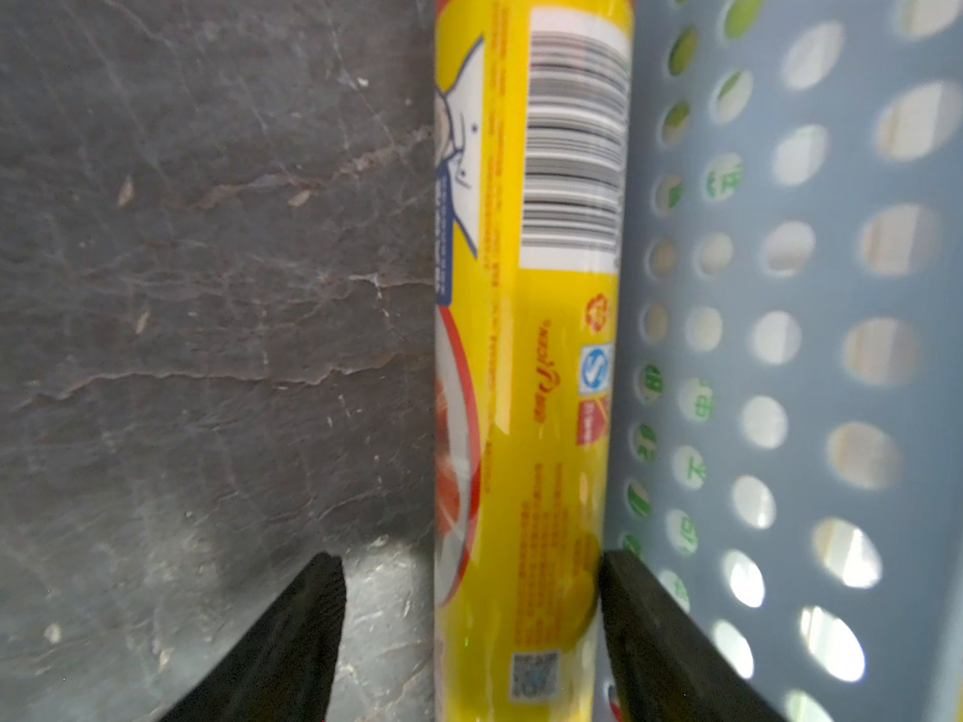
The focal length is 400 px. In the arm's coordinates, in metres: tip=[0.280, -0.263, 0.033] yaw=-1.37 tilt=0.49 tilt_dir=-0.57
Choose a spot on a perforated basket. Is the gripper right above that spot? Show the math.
Perforated basket: pixel (826, 357)
Spot straight below the gripper: (463, 579)
Error right in the image ≈ 0.047 m
Error up in the image ≈ 0.053 m
Image right, in the arm's axes = (cos(yaw), sin(yaw)) = (cos(-1.37), sin(-1.37)) = (0.199, -0.980)
Image up, in the arm's axes = (-sin(yaw), cos(yaw)) = (0.980, 0.199)
Move = error right · image right + error up · image up = 0.047 · (0.199, -0.980) + 0.053 · (0.980, 0.199) = (0.061, -0.036) m
Target = tip + move = (0.280, -0.263) + (0.061, -0.036) = (0.341, -0.299) m
Distance to move = √(0.061² + (-0.036)²) = 0.071 m
Lined up (within 0.02 m)? 0.071 ≥ 0.02, so no
